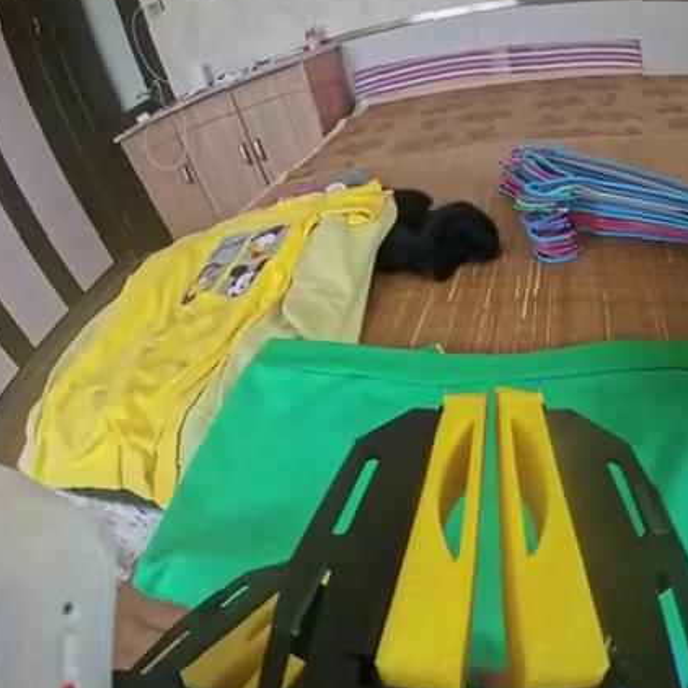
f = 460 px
Question: Camera-wise, point <132, 256> or point <512, 100>, which is closer? Use a full sentence.
Answer: The nearer to the camera, of point <132, 256> and point <512, 100>, is point <512, 100>.

Question: Camera-wise, point <481, 176> or point <405, 308>, which is closer? Use a full sentence.
Answer: The nearer to the camera, of point <481, 176> and point <405, 308>, is point <405, 308>.

Question: Camera-wise, point <338, 95> or point <687, 385>, which is closer? Use a full sentence.
Answer: The nearer to the camera, of point <338, 95> and point <687, 385>, is point <687, 385>.

Question: From the camera, how far is point <423, 69>? Use a full sentence.
Answer: In this image, the depth of point <423, 69> is roughly 2.03 metres.

Question: How much distance lies between point <423, 69> and point <481, 176>, point to point? Use a full sentence.
Answer: A straight line from point <423, 69> to point <481, 176> would be 1.35 metres long.

